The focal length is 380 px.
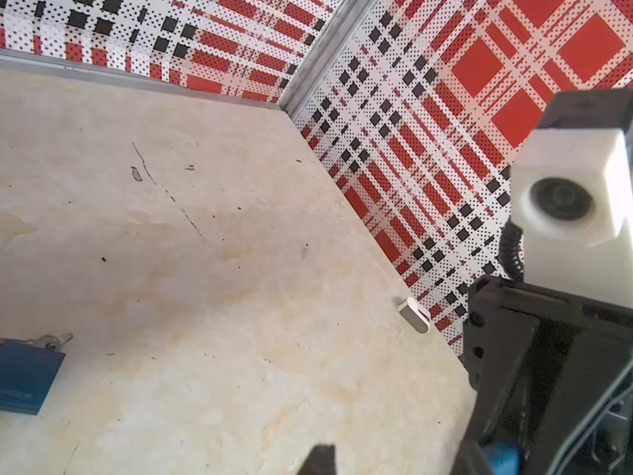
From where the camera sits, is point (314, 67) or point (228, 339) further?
point (314, 67)

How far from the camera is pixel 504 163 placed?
2.115 feet

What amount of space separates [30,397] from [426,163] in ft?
2.10

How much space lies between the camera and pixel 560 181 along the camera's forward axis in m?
0.11

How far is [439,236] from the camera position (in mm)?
742

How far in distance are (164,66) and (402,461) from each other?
0.67m

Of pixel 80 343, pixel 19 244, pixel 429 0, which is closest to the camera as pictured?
pixel 80 343

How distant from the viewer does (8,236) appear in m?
0.40

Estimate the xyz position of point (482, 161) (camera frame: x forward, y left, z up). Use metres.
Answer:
(0.668, -0.308, 0.132)

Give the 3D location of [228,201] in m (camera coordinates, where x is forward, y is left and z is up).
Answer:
(0.585, 0.118, 0.048)

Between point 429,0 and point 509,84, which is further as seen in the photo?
point 429,0

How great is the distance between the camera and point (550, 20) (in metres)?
0.57

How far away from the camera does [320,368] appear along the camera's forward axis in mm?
495

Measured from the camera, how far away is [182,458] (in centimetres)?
35.7

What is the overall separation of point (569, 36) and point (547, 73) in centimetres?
5.7

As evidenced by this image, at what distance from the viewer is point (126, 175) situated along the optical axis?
512mm

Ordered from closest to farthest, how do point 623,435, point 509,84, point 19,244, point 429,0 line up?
point 623,435, point 19,244, point 509,84, point 429,0

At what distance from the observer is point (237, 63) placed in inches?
29.82

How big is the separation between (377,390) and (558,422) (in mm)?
434

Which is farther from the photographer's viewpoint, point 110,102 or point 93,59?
point 93,59

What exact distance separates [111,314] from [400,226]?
0.54 meters

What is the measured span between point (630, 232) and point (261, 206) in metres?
0.54

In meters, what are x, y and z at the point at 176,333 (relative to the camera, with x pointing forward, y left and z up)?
(0.424, 0.135, -0.091)
